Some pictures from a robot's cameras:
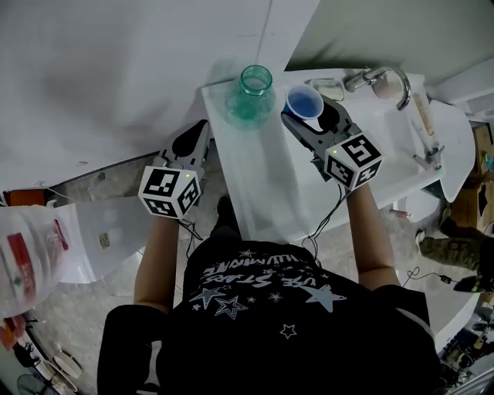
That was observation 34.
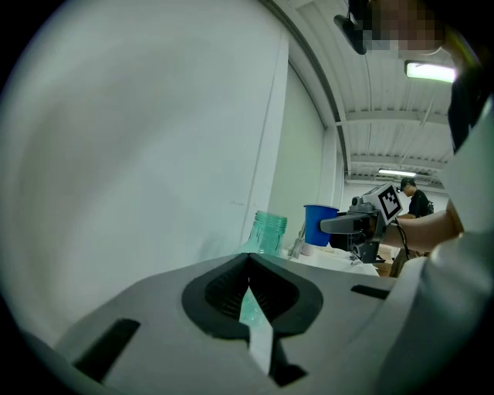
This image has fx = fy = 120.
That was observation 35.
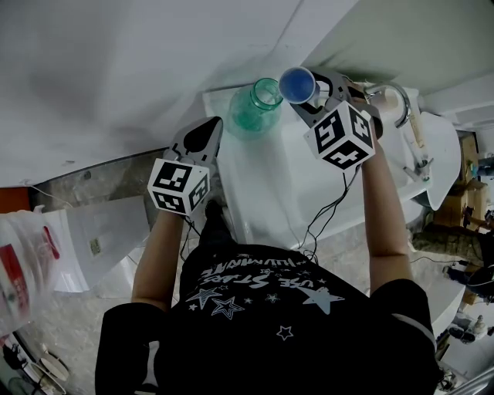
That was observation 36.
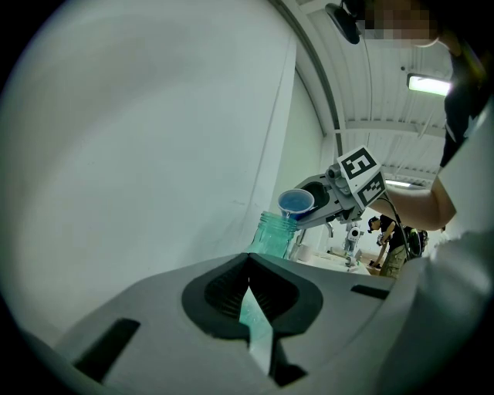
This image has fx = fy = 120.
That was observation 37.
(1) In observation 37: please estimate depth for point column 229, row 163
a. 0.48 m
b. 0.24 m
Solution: b
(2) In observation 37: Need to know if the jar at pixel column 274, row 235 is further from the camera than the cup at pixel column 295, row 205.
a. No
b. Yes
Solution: a
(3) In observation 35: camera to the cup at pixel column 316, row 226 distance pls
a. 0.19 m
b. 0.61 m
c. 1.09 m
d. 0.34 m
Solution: a
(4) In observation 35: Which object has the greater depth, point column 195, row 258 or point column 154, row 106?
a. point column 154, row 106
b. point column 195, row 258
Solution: b
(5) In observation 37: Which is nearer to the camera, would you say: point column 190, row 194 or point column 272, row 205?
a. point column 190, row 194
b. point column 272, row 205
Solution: a
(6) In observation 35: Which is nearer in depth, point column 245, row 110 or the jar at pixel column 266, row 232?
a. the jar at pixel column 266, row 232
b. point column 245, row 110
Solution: a
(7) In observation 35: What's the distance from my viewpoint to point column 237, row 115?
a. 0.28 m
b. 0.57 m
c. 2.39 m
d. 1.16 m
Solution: a
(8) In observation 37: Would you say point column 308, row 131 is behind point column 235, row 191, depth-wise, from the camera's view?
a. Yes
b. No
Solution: a
